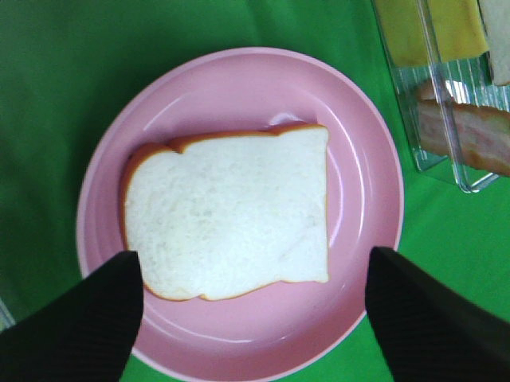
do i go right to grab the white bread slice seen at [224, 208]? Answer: no
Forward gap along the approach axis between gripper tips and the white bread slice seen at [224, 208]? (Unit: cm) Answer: 10.7 cm
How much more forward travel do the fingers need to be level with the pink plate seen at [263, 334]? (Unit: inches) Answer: 4.4 in
